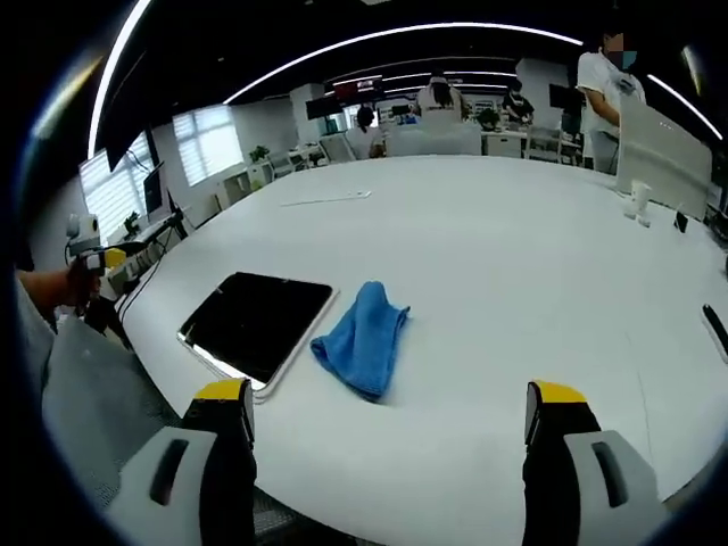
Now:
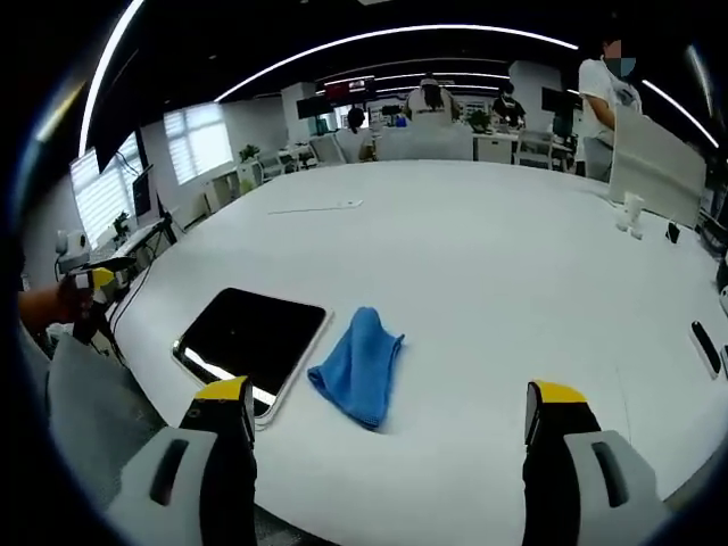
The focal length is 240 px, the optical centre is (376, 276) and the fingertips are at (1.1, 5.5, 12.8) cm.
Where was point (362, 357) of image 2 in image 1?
[366, 326]
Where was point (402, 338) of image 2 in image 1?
[407, 310]
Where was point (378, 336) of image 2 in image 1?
[383, 307]
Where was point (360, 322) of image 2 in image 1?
[365, 295]
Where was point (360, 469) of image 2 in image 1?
[359, 443]
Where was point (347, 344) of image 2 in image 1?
[352, 316]
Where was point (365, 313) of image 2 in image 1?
[371, 286]
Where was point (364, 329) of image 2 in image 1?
[369, 301]
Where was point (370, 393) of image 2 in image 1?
[373, 361]
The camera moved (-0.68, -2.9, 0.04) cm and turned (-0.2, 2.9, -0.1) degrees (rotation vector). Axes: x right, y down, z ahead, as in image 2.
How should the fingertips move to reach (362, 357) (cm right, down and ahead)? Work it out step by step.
In image 1: (366, 326)
Lens distortion: small
With the camera's turn undone = (366, 326) rotated by (0.2, -2.9, 0.1) degrees = (354, 325)
Parallax in y = 325 - 357 = -32 px
Pixels from centre = 325 - 276 = 49 px
Depth = (focal length × move down - pixels from centre × move ahead) / parallax = (240 × (-2.9) - 49 × 0.04) / (-32) = (-696 - 1.96) / (-32) = -697.96 / (-32) = 21.8 cm
Right of the camera ≈ -1.4 cm
Down from the camera ≈ 7.6 cm
From the fingertips = (right, down, depth) - fingertips = (-1.4, 7.6, 21.8) - (1.1, 5.5, 12.8) = (-2.5, 2.1, 9.0) cm
Between the fingers? no
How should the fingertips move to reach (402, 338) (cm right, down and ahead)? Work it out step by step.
In image 1: (407, 310)
Lens distortion: small
With the camera's turn undone = (407, 310) rotated by (0.2, -2.9, 0.1) degrees = (395, 309)
Parallax in y = 309 - 338 = -29 px
Pixels from centre = 309 - 276 = 33 px
Depth = (focal length × move down - pixels from centre × move ahead) / parallax = (240 × (-2.9) - 33 × 0.04) / (-29) = (-696 - 1.32) / (-29) = -697.32 / (-29) = 24.0 cm
Right of the camera = (x - centre x) × depth / focal length = (402 - 376) × 24.0 / 240 = 2.6 cm
Down from the camera = (y - centre y) × depth / focal length = (338 - 276) × 24.0 / 240 = 6.2 cm
From the fingertips = (right, down, depth) - fingertips = (2.6, 6.2, 24.0) - (1.1, 5.5, 12.8) = (1.5, 0.7, 11.2) cm
Between the fingers? no
